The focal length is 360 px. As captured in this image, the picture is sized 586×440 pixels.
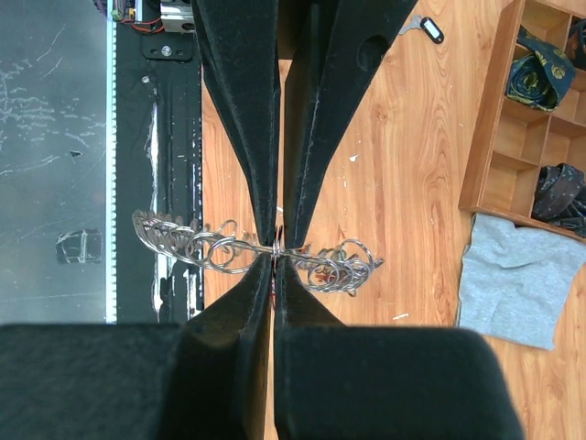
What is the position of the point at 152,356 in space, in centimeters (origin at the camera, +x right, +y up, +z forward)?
(-1.2, -1.2, 3.2)

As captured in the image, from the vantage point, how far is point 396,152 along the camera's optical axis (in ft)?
1.827

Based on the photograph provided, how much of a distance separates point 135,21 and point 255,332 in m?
0.571

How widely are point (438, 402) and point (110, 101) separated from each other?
22.30 inches

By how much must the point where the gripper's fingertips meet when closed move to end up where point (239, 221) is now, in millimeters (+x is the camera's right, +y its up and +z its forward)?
(-67, 14, 369)

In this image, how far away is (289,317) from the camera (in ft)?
0.273

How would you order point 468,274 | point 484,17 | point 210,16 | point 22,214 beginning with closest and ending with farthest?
1. point 210,16
2. point 22,214
3. point 468,274
4. point 484,17

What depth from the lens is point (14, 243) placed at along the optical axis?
47.2cm

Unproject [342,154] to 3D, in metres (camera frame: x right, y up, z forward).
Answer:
(0.080, 0.096, 0.544)

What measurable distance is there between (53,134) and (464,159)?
0.614 meters

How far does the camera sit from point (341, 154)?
0.544m

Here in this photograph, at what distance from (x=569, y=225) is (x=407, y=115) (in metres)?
0.289

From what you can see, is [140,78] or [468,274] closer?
[140,78]

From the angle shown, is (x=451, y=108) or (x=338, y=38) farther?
(x=451, y=108)

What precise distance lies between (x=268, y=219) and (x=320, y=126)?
0.041 m

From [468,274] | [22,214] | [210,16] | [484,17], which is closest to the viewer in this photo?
[210,16]

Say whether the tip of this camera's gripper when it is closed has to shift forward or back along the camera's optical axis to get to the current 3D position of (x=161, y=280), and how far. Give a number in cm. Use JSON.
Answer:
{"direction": "forward", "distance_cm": 34.9}

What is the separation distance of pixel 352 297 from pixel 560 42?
522 mm

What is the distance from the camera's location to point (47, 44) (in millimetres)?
488

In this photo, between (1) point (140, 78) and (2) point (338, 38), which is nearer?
(2) point (338, 38)

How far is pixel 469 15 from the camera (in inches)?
23.05

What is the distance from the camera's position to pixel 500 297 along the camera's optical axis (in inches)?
21.70

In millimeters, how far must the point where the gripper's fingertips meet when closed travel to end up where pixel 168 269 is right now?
391

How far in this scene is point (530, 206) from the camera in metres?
0.533

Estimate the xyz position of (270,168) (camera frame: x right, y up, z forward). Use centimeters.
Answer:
(-0.6, 1.6, 11.5)

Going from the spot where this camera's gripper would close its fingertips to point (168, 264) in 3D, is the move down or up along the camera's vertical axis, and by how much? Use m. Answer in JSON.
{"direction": "down", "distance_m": 0.046}

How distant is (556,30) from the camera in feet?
1.884
